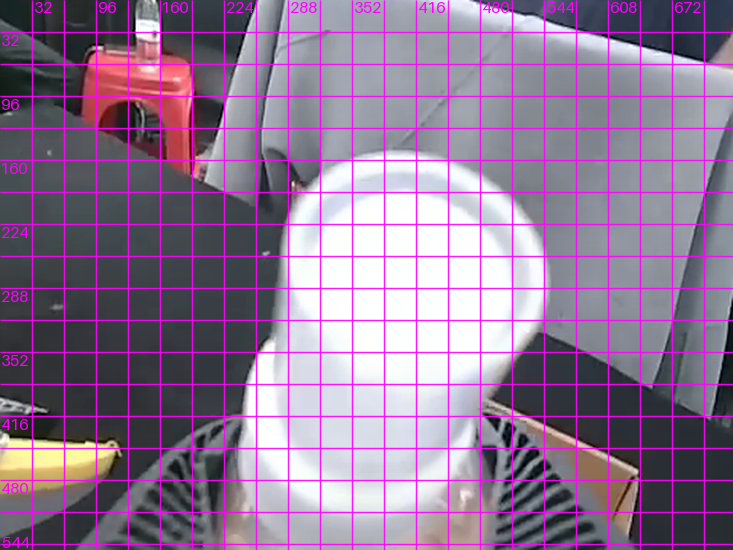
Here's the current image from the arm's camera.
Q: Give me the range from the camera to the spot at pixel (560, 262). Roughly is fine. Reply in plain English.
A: The spot at pixel (560, 262) sits about 65 centimeters away.
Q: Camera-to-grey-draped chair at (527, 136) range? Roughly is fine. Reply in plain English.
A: That's 62 centimeters.
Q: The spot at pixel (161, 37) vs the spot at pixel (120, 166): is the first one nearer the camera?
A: no
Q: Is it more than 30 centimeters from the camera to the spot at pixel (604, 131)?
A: yes
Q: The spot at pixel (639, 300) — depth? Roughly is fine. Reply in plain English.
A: Around 62 centimeters.
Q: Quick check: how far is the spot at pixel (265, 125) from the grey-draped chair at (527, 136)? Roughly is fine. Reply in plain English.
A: Roughly 28 centimeters in a straight line.
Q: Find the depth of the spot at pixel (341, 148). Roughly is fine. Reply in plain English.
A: 71 centimeters, roughly.
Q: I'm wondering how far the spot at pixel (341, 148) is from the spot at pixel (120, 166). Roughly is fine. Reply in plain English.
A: Roughly 21 centimeters in a straight line.
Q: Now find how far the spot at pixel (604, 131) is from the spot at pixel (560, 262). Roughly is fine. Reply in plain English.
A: About 12 centimeters.
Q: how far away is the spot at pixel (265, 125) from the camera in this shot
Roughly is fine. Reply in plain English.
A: 74 centimeters from the camera.
